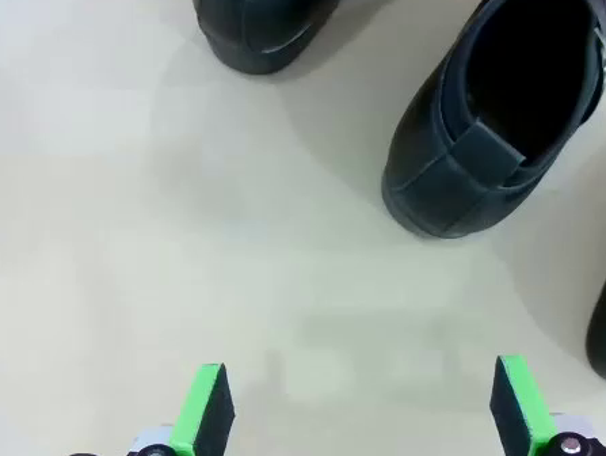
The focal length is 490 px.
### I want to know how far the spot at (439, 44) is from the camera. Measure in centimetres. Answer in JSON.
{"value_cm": 29.0}

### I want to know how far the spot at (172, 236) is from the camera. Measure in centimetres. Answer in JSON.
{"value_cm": 26.4}

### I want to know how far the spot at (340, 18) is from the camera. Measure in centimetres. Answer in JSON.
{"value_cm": 28.9}

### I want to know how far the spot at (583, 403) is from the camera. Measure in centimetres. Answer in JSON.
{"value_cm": 26.0}

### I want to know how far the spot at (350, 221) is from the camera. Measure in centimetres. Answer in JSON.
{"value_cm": 27.0}

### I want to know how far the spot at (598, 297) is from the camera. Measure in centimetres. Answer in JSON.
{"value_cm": 27.0}

